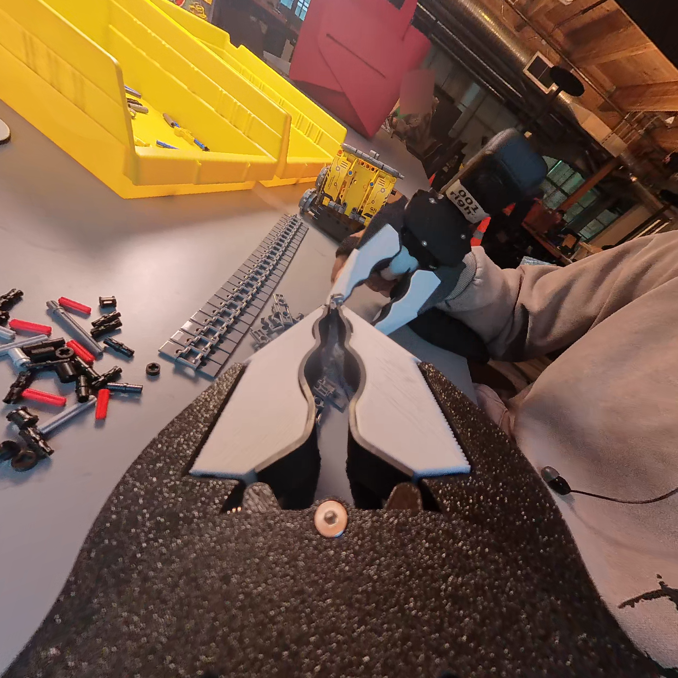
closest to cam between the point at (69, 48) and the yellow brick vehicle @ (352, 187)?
the point at (69, 48)
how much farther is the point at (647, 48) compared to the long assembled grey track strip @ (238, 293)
about 124.0 inches
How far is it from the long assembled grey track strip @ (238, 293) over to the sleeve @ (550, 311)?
about 15.4 inches
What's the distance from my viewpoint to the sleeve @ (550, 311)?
about 14.9 inches
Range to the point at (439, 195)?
about 10.3 inches
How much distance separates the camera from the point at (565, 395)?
about 10.7 inches
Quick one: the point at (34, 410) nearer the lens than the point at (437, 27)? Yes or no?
yes
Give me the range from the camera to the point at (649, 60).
about 142.8 inches
